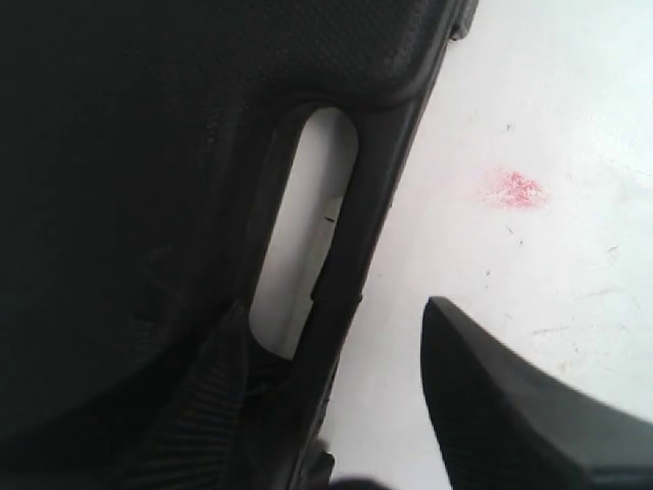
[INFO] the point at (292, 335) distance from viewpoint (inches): 8.1
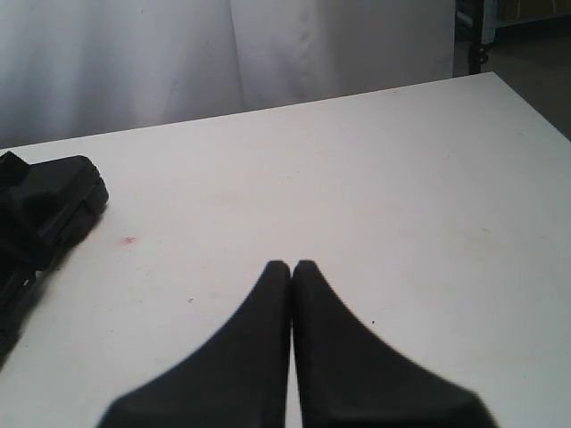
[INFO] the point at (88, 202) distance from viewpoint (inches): 18.6
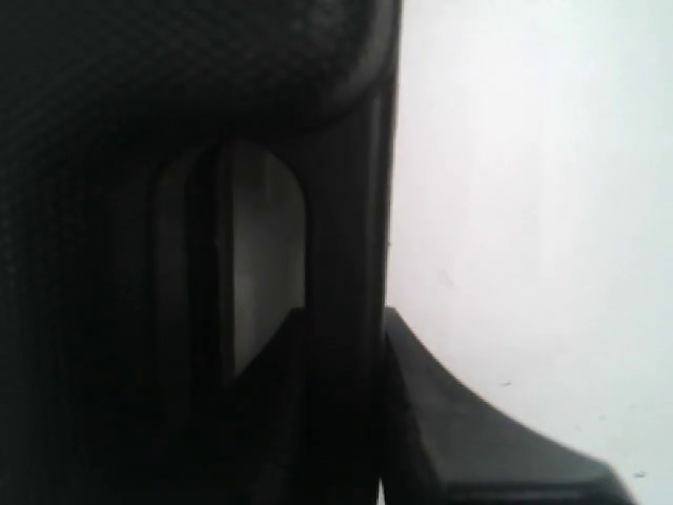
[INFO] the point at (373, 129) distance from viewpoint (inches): 2.9
